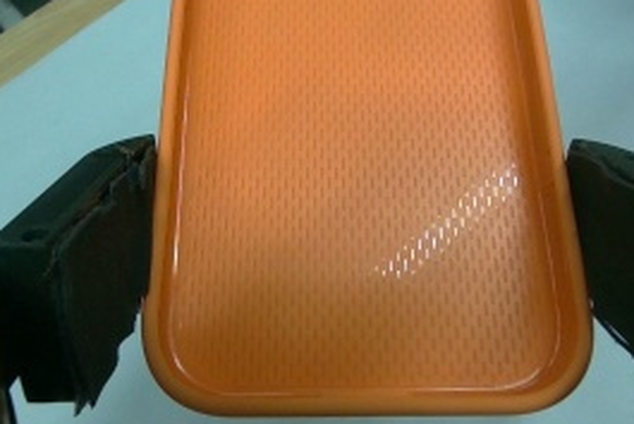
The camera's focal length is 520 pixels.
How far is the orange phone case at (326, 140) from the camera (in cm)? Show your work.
Physical size ≈ 7.0 cm
Edge pixels: (161, 140), (558, 140)
Size in the image = 558 - 161 = 397 px
Depth = focal length * physical size / size in the image = 520 * 7.0 / 397 = 9.2 cm
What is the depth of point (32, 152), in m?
0.313
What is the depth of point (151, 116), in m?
0.314
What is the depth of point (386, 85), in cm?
10.2
